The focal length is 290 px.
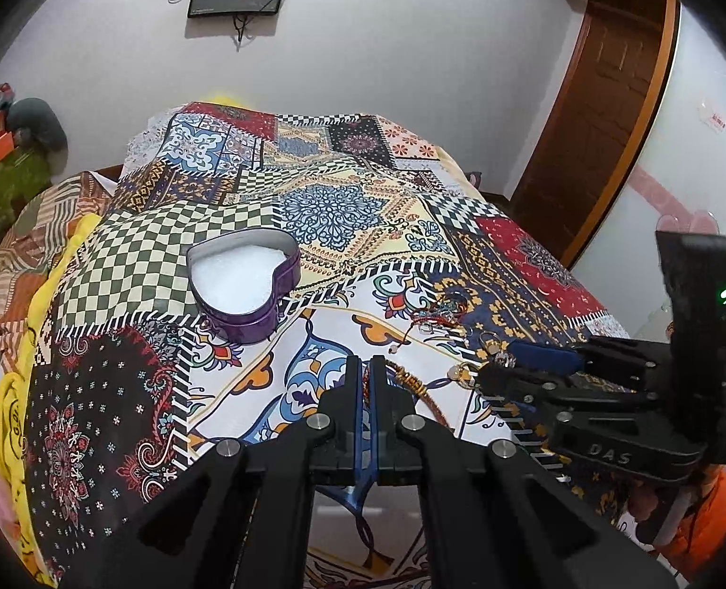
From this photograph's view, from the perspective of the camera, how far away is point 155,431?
133 millimetres

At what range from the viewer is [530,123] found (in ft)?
5.29

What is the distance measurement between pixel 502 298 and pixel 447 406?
12.8cm

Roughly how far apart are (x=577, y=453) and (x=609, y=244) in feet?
4.17

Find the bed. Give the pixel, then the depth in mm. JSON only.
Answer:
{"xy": [434, 362], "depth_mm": 180}

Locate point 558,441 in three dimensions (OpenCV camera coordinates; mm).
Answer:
(82, 63, 90)

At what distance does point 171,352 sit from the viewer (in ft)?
0.58

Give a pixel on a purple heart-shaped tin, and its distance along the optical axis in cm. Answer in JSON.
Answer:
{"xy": [246, 283], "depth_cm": 21.8}

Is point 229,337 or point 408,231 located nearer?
point 229,337

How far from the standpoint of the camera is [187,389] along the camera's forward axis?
162 millimetres

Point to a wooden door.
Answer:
[594, 110]

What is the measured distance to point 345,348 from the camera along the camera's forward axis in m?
0.18

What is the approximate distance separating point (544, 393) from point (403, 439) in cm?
8.8

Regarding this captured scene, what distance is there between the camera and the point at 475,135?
160.1 cm

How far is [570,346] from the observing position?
0.520ft

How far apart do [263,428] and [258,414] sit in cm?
1.1

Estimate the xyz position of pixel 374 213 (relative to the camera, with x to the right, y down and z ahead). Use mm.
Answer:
(13, -92, 322)

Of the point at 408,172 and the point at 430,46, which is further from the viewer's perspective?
the point at 430,46

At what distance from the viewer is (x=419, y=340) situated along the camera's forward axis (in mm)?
192

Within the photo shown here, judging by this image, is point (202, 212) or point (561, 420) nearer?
point (561, 420)
